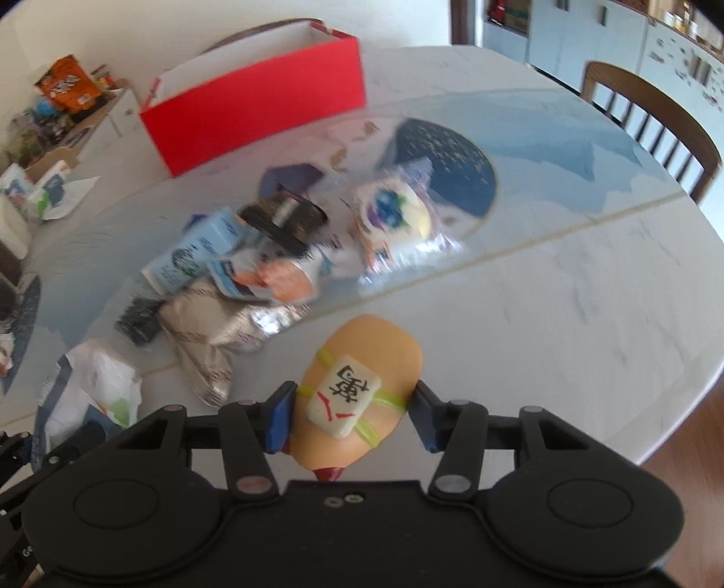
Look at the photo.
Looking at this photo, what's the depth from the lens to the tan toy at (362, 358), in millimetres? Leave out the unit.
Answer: 122
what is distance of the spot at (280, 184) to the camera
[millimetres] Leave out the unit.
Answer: 326
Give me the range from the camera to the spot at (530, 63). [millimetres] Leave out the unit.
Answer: 1865
